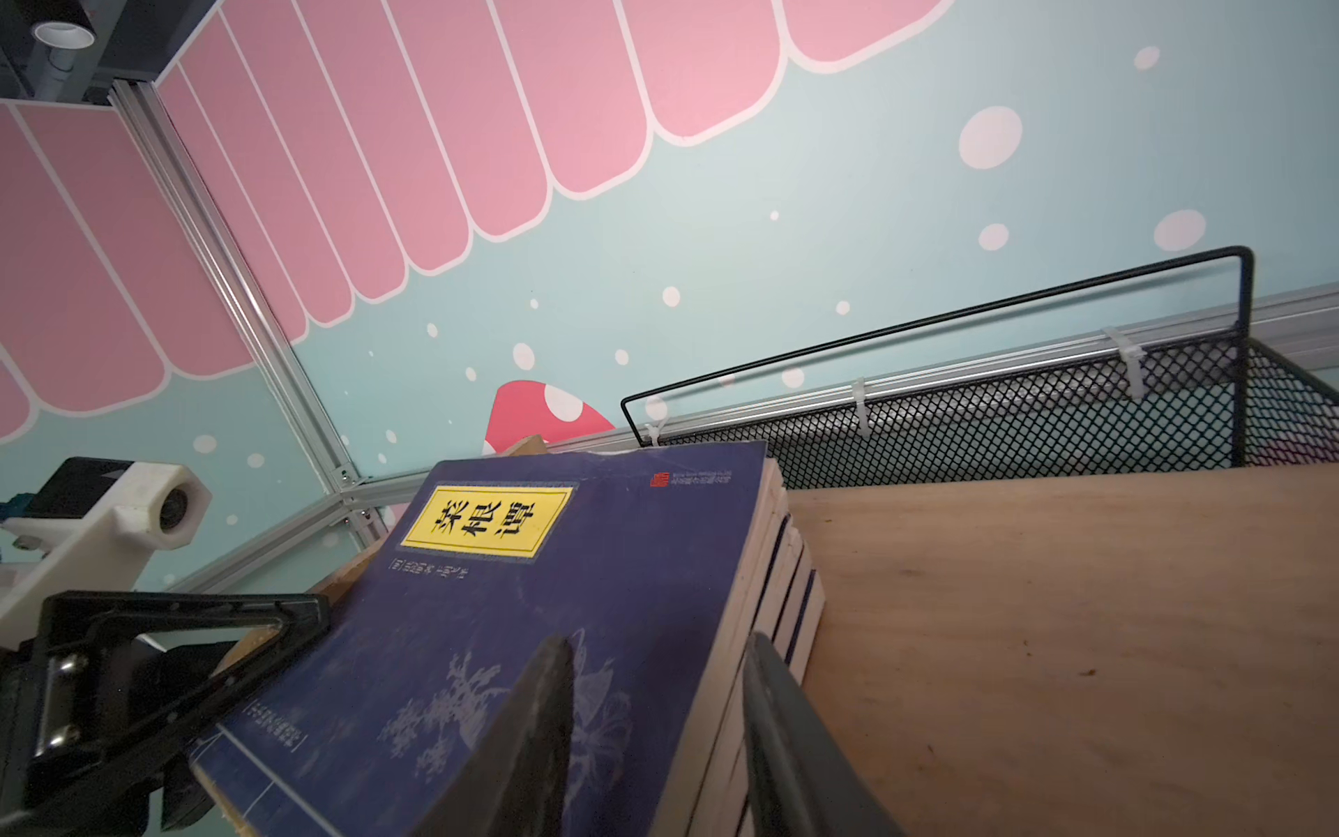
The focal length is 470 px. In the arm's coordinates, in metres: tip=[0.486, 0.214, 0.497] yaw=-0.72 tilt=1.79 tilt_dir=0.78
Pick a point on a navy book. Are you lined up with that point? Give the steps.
Navy book: at (616, 550)
Where the gripper would land, going straight down: (677, 736)
Offset right in the image ≈ -0.013 m
Offset up in the image ≈ 0.054 m
Image right, in the arm's axes = (cos(yaw), sin(yaw)) = (cos(-0.72), sin(-0.72)) = (0.752, -0.659)
Image up, in the arm's axes = (-sin(yaw), cos(yaw)) = (0.659, 0.752)
Move = offset right × image right + offset up × image up = -0.013 × (0.752, -0.659) + 0.054 × (0.659, 0.752) = (0.026, 0.049) m
New position = tip + move = (0.486, 0.214) + (0.026, 0.049) = (0.512, 0.263) m
Length of the move = √(0.026² + 0.049²) = 0.055 m
Lined up (within 0.02 m)? 0.055 ≥ 0.02, so no
